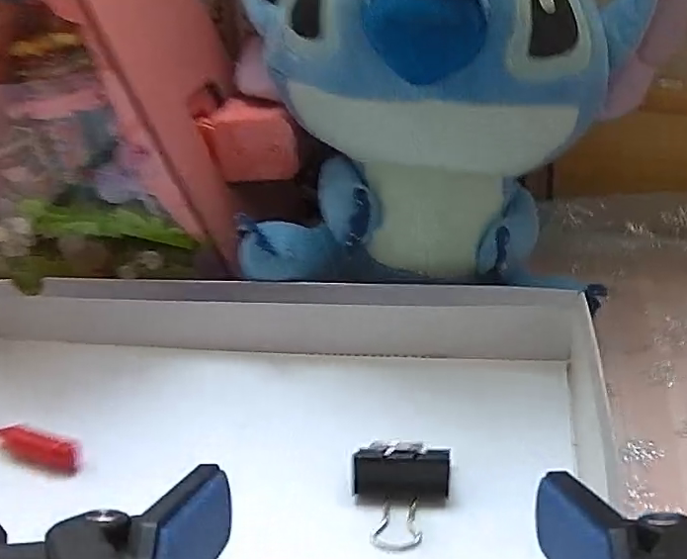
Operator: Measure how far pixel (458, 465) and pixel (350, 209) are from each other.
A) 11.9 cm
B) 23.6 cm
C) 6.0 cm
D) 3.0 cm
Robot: A) 11.9 cm
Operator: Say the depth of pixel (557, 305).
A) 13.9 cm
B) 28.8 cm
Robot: B) 28.8 cm
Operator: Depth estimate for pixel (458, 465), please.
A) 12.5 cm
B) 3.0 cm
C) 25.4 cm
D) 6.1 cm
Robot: C) 25.4 cm
